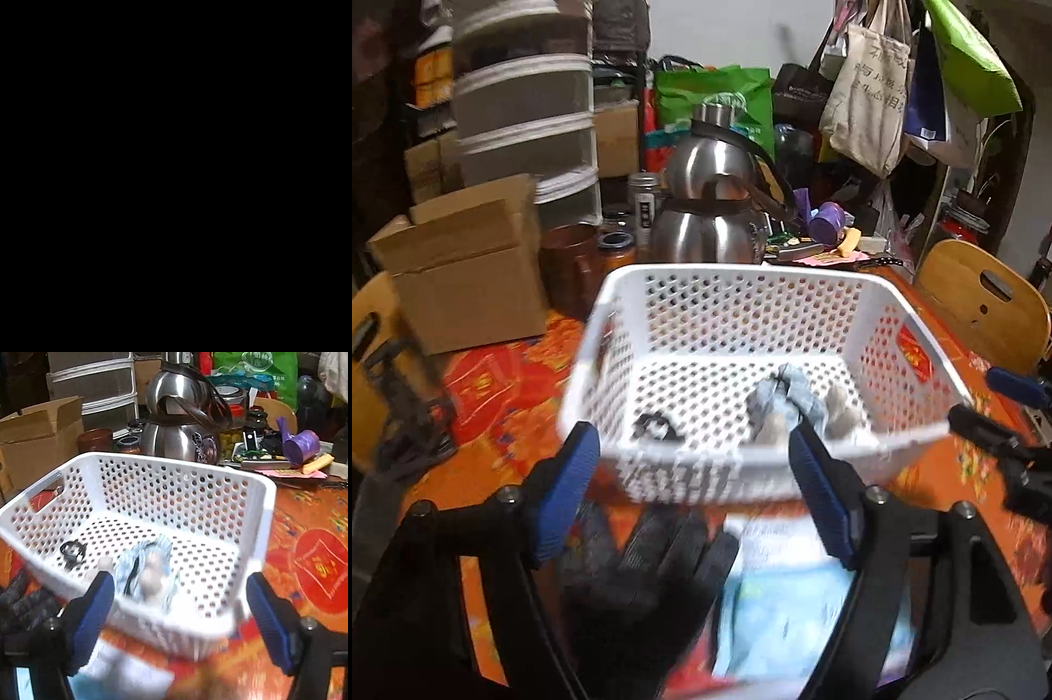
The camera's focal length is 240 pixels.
Which is nearest the camera out of the blue-haired plush doll located at (150, 570) and the drawer tower located at (90, 364)?
Answer: The blue-haired plush doll
At what distance from the camera does the steel kettle located at (183, 430) appear?
Answer: 37.9 cm
Tell me by how much the black glove located at (23, 605) is farther from the camera than the light blue cloth located at (114, 676).
Answer: 6.5 cm
What is the depth value of the cardboard box located at (41, 437)?
Answer: 41.8 cm
Could you work out the distance between the drawer tower located at (90, 364) and the black glove located at (23, 605)?
Answer: 51.4 cm
camera to the spot at pixel (270, 430) distance pls
Answer: 57.6 cm
how about the spot at pixel (64, 521), is it farther than 20 cm from the camera
Answer: Yes
Given 5 cm, is the spot at pixel (258, 595) nearer the camera than that?
Answer: No
